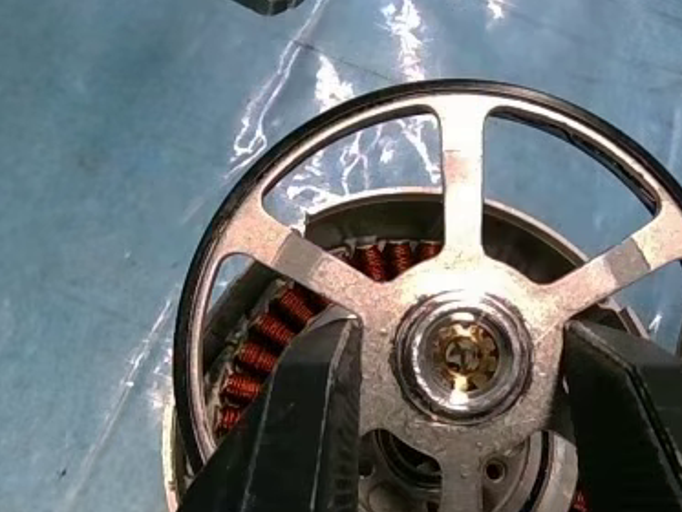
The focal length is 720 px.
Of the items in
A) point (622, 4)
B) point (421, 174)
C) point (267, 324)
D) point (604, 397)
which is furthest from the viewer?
point (622, 4)

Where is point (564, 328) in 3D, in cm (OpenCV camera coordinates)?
(3.0, 1.0, 9.5)

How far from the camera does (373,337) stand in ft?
0.314

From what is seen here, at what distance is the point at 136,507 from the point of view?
152 millimetres

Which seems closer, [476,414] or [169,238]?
[476,414]

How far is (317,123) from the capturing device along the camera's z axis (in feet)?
0.338

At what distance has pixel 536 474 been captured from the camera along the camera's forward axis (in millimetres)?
131

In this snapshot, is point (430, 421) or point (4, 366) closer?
point (430, 421)

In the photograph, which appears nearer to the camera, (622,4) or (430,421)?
(430,421)

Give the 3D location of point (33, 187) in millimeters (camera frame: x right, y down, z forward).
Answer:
(-72, -16, 175)

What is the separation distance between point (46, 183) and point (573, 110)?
0.126 m

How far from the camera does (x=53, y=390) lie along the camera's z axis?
159 millimetres

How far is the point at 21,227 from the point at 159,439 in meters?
0.059

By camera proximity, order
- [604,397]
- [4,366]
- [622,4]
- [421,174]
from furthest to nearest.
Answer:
[622,4] → [421,174] → [4,366] → [604,397]

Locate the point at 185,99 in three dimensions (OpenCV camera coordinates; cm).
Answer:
(-3.9, -4.0, 18.8)

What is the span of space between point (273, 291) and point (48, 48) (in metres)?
0.099

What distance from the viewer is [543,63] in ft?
0.673

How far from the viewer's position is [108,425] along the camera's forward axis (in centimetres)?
15.7

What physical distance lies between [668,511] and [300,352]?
4.3 centimetres

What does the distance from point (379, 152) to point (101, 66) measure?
0.243ft

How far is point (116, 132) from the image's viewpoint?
182mm

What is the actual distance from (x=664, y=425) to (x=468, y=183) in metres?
0.044

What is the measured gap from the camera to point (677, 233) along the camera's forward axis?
96 mm
